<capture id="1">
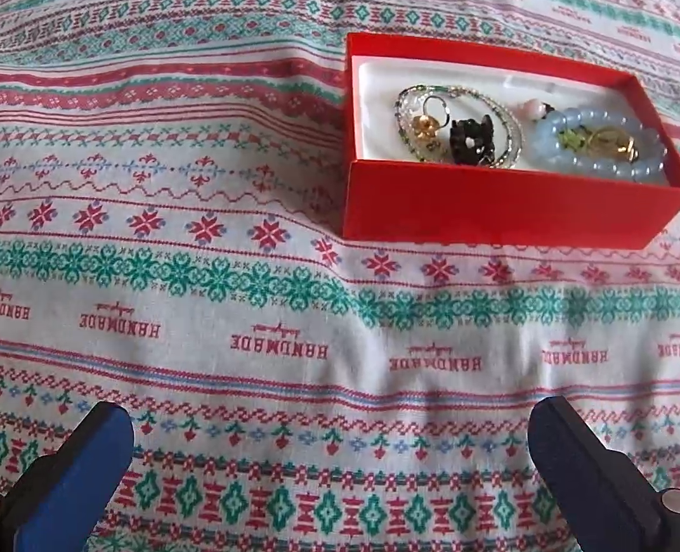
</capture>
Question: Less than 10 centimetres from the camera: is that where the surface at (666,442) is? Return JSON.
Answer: {"answer": false}

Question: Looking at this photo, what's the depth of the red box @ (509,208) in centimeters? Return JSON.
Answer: {"answer_cm": 17.0}

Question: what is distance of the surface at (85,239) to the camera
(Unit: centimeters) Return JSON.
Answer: {"answer_cm": 16.7}

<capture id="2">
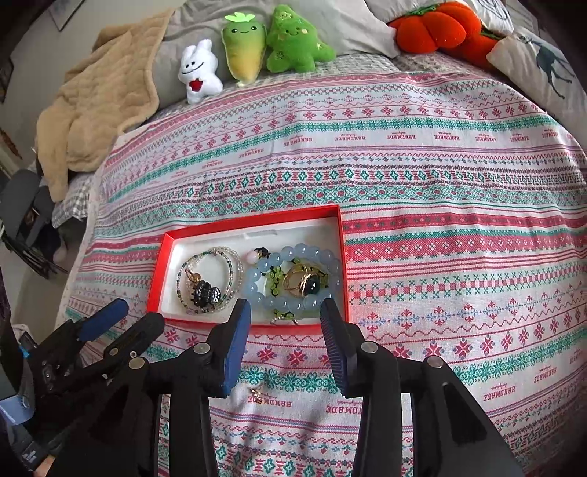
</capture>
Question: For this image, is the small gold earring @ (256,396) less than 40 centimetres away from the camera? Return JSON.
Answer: {"answer": true}

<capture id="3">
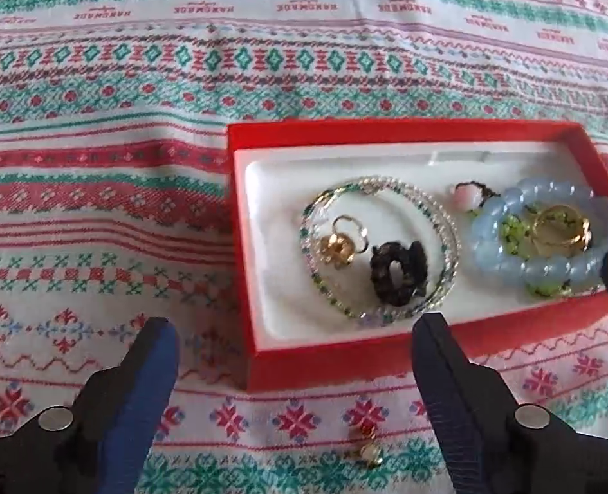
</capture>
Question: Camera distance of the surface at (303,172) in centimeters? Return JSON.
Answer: {"answer_cm": 16.6}

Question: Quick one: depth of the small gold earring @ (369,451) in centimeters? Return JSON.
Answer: {"answer_cm": 15.3}

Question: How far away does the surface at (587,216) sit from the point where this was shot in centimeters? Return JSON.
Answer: {"answer_cm": 17.0}

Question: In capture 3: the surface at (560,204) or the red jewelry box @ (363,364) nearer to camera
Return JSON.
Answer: {"answer": "red jewelry box @ (363,364)"}

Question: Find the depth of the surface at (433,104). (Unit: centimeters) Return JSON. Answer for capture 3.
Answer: {"answer_cm": 22.4}

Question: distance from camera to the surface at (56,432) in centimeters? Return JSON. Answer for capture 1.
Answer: {"answer_cm": 14.0}

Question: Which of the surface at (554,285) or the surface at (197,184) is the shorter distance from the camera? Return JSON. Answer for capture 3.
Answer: {"answer": "surface at (554,285)"}

